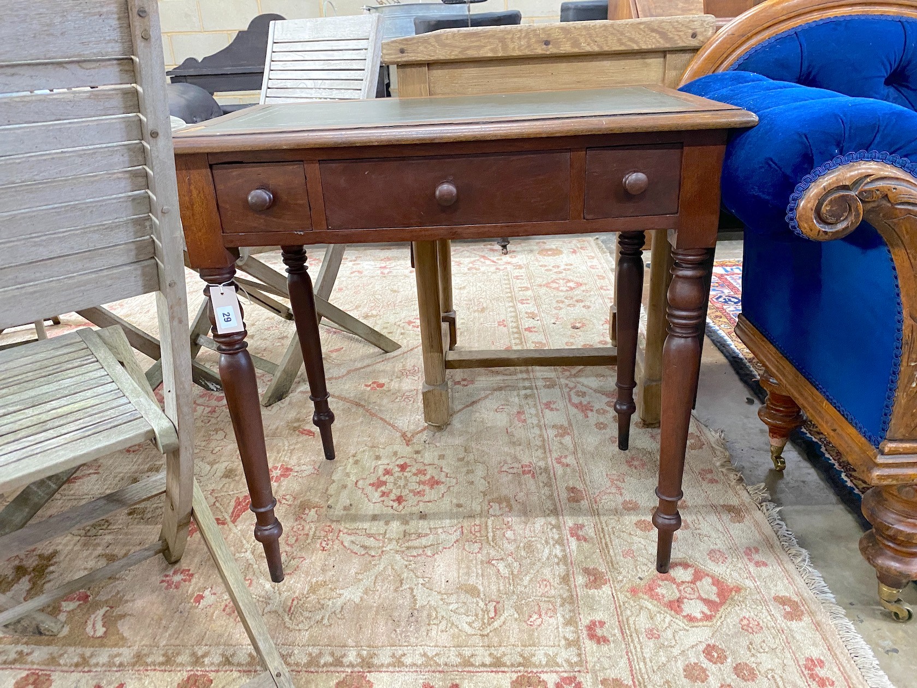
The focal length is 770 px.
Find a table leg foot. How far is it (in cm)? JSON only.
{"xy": [678, 389], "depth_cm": 124.4}
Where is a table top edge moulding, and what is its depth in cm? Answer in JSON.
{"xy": [458, 121], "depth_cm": 112.7}
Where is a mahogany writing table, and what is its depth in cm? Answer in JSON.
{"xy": [463, 200], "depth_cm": 115.3}
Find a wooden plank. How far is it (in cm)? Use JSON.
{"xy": [550, 40], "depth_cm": 171.1}
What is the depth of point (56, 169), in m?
0.95
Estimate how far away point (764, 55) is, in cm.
159.6
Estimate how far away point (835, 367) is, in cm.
128.1
